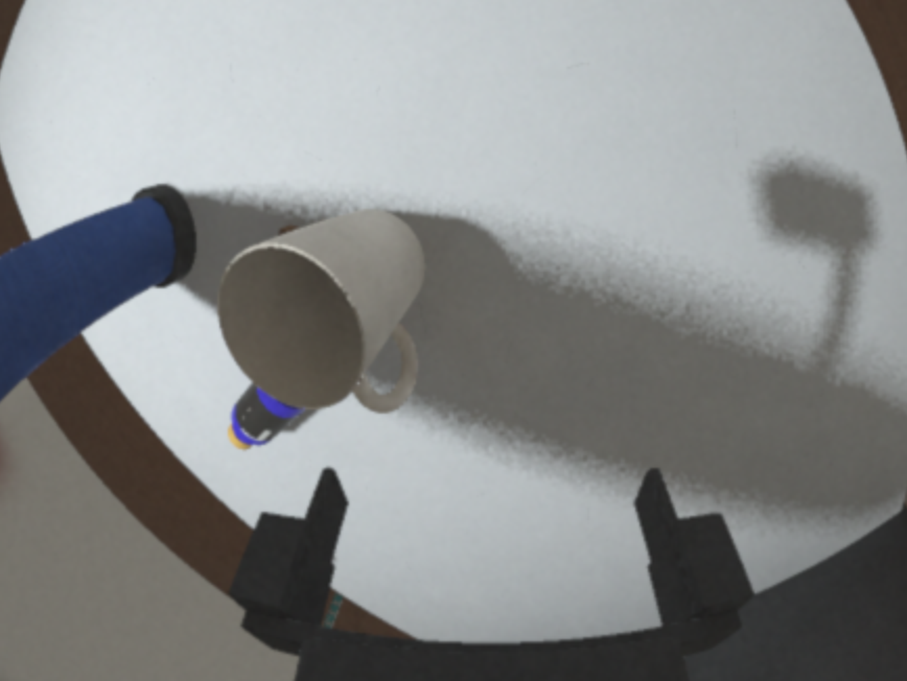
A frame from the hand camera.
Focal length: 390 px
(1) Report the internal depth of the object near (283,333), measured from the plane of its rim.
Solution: about 10.2 cm
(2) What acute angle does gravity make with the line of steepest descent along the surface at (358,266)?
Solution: about 2°
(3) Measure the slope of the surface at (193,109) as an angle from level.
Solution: about 0°
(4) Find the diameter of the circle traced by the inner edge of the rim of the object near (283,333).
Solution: about 7.8 cm
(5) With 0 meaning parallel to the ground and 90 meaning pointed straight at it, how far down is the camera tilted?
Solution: about 61°
